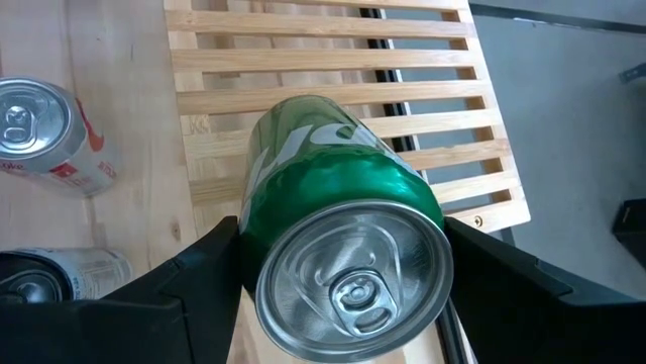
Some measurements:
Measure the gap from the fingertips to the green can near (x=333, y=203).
3.6 cm
